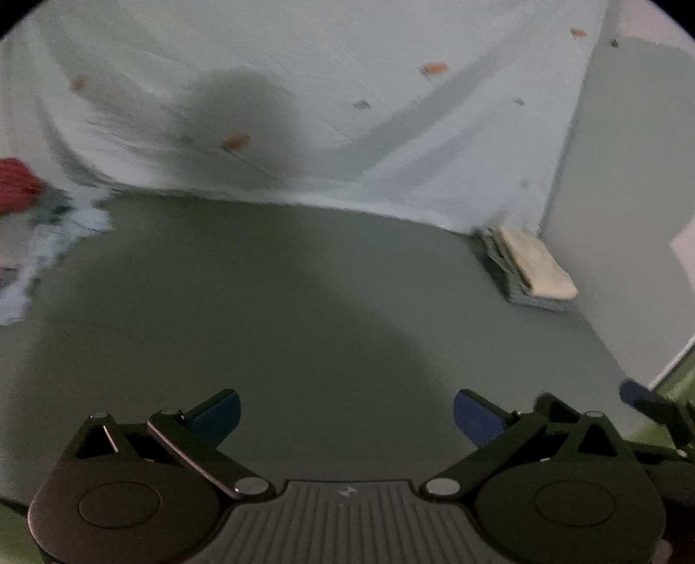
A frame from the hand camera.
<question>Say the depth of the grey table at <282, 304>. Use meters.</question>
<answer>roughly 0.564 meters</answer>
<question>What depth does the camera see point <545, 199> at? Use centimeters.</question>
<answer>roughly 81.4 centimeters</answer>
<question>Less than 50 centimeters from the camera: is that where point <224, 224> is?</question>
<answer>no</answer>
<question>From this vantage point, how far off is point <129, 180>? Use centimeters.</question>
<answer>roughly 65.1 centimeters</answer>
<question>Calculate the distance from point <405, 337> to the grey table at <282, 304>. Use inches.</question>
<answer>roughly 8.7 inches</answer>
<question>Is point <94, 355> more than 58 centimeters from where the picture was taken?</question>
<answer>no</answer>
